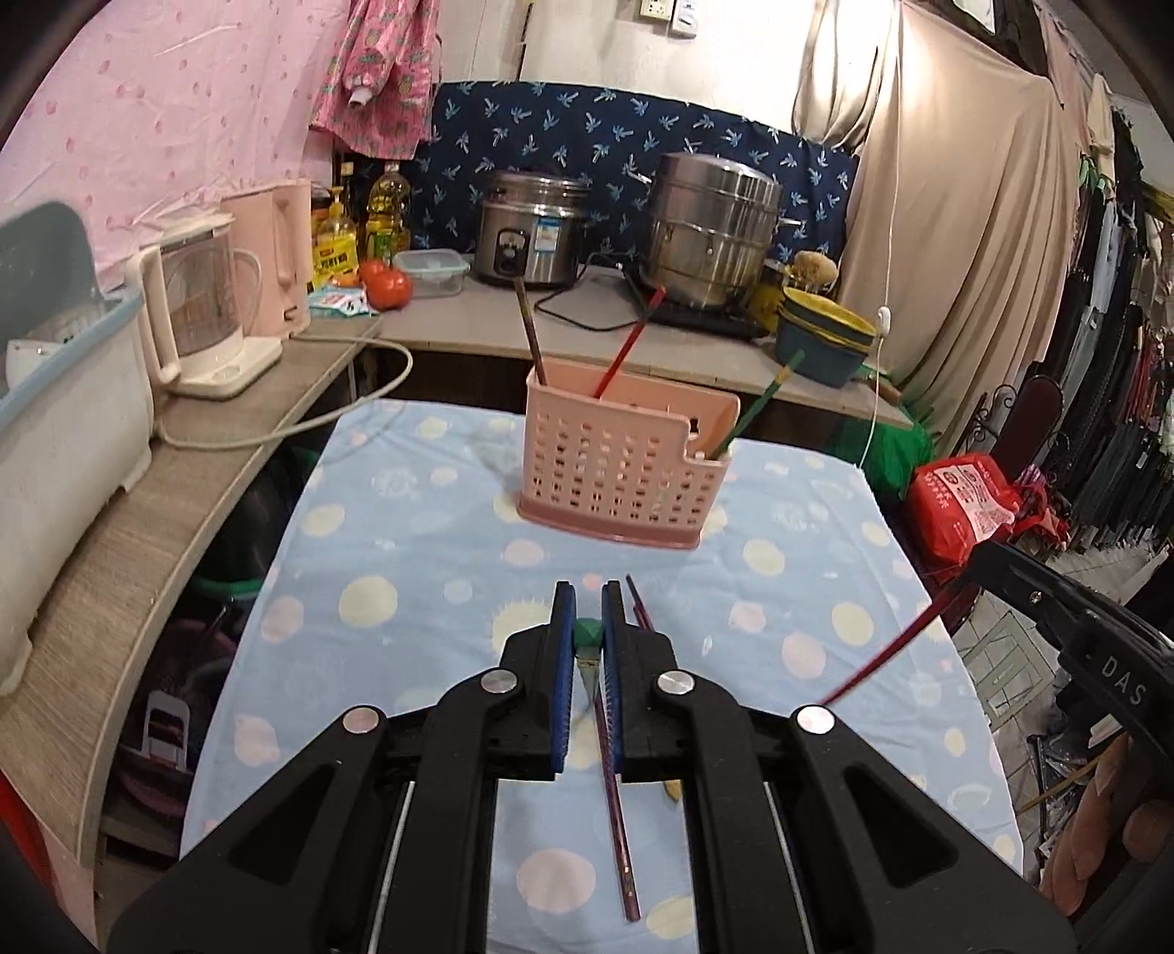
Tell me the width of the basket at <613, 468> in the real world. -> 18.2 cm or so.
what depth is the basket at <613, 468> at -> The camera is 39.6 cm from the basket at <613, 468>.
From where this photo was taken, how far away is the green chopstick? -> The depth is 38.6 cm.
